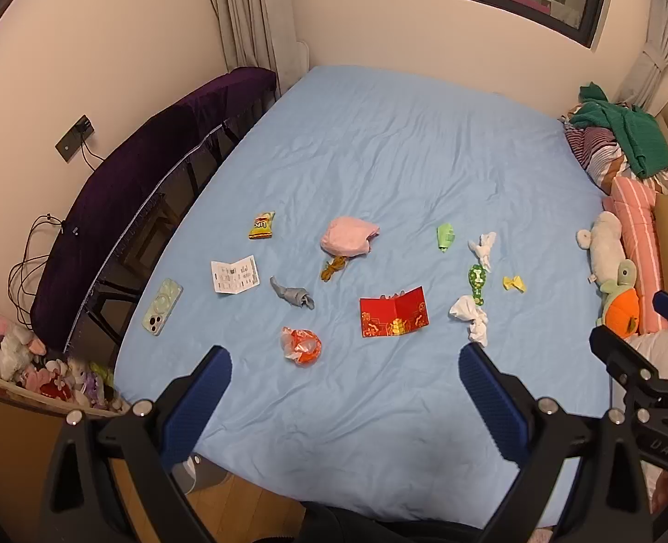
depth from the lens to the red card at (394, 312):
24.7 in
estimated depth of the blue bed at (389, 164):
32.9 in
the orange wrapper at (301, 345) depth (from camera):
22.7 in
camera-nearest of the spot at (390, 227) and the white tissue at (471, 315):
The white tissue at (471, 315)
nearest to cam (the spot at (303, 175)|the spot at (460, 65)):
The spot at (303, 175)
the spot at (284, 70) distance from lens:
48.0 in
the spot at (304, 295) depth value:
25.0 in
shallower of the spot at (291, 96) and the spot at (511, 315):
The spot at (511, 315)
